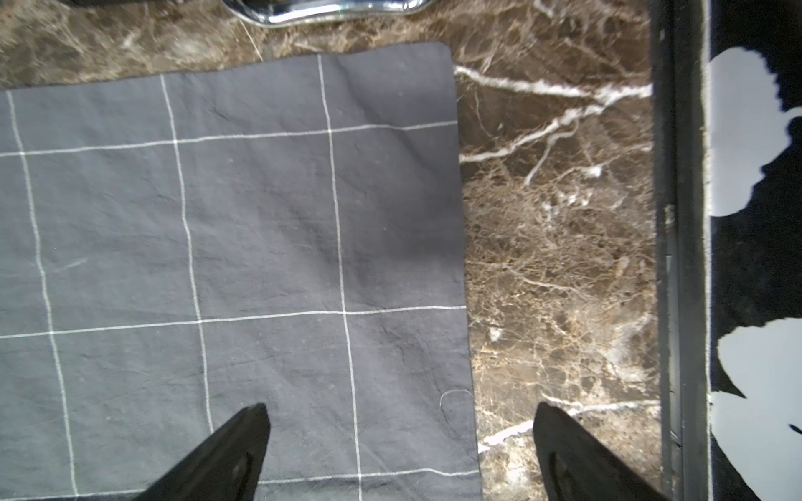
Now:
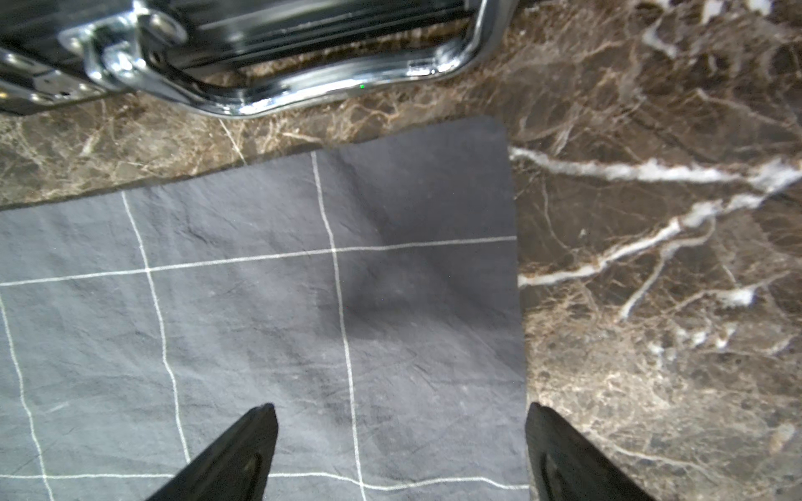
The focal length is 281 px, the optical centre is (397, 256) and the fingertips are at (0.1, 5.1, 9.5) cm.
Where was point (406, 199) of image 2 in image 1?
[384, 95]
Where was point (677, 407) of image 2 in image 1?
[561, 248]
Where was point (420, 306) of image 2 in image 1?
[392, 173]
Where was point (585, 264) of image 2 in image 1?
[502, 147]
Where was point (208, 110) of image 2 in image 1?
[246, 14]
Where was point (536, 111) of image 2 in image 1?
[471, 43]
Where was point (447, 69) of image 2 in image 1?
[414, 5]
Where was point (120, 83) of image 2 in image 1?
out of view
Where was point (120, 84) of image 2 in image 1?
out of view
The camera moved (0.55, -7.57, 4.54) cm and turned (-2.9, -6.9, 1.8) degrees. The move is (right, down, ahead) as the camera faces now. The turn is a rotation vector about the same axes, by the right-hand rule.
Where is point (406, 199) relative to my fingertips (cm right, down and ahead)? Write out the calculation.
In image 1: (384, 95)
Lens distortion: small, but non-square pixels can throw off triangulation
Depth ~ 12.0 cm
Right of the camera = (x - centre x) * depth / focal length = (406 - 397) * 12.0 / 281 = 0.4 cm
Down from the camera = (y - centre y) * depth / focal length = (199 - 256) * 12.0 / 281 = -2.4 cm
From the fingertips = (right, down, depth) - fingertips = (0.4, -2.4, 12.0) - (0.1, 5.1, 9.5) = (0.3, -7.5, 2.5) cm
Between the fingers? no
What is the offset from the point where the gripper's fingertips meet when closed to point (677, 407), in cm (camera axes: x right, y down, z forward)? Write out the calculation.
In image 1: (561, 248)
Lens distortion: small
Corrected for the turn = (561, 248) rotated by (2.9, 6.9, -1.8) degrees = (610, 226)
Shift in y = 226 - 407 = -181 px
Pixels from centre = 226 - 256 = -30 px
Depth = (focal length * move down - pixels from centre * move ahead) / shift = (281 * (-7.57) - (-30) * 4.54) / (-181) = (-2127.17 - (-136.2)) / (-181) = -1990.97 / (-181) = 11.0 cm
Right of the camera ~ 11.0 cm
Down from the camera ~ 5.5 cm
From the fingertips = (right, down, depth) - fingertips = (11.0, 5.5, 11.0) - (0.1, 5.1, 9.5) = (10.9, 0.4, 1.5) cm
Between the fingers? no
